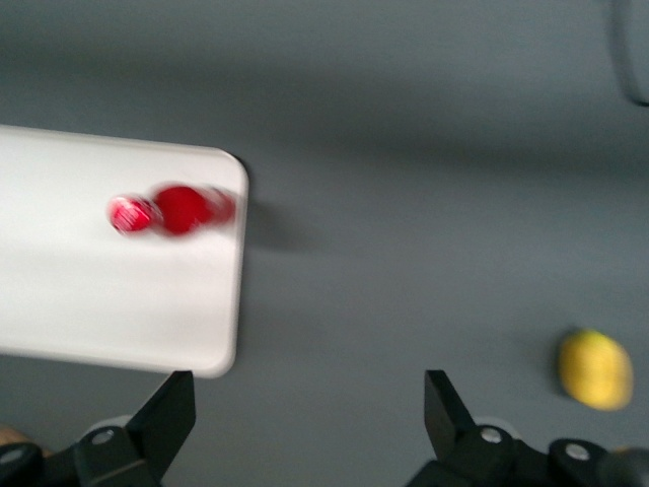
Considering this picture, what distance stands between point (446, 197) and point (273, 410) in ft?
1.089

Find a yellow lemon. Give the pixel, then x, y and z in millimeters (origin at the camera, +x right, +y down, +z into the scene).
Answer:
[595, 368], at (290, 136, 421)

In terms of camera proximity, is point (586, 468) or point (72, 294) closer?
point (586, 468)

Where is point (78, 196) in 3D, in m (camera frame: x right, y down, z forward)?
(-0.294, -0.056, 0.455)

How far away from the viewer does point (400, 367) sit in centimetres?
47.3

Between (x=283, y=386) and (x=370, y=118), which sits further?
(x=283, y=386)

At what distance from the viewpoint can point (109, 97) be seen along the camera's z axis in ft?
1.453

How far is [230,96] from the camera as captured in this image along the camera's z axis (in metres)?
0.441

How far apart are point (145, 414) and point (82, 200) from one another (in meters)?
0.432

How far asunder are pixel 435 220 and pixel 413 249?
42 mm

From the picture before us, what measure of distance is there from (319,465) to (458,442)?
46.0cm

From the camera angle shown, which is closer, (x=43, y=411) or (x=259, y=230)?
(x=259, y=230)

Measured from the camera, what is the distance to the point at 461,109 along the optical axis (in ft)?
1.438

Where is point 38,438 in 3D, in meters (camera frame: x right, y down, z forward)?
(-0.369, 0.247, 0.491)

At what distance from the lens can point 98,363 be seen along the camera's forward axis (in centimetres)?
47.9

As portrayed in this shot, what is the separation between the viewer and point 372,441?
1.589 ft

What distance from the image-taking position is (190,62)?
0.437 m

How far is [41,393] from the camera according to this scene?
48.4 centimetres
